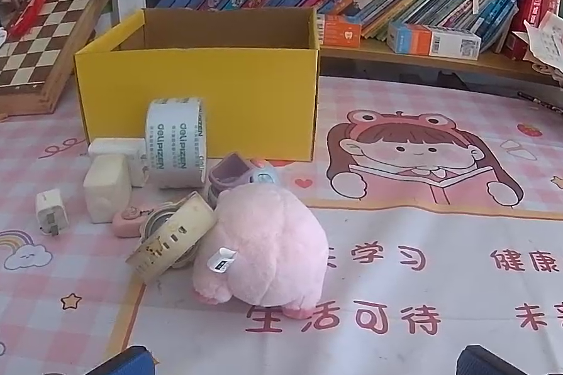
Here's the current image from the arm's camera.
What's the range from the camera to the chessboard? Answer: ~532 mm
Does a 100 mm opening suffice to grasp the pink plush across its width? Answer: yep
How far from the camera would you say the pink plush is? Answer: ~266 mm
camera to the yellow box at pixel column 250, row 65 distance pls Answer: ~407 mm
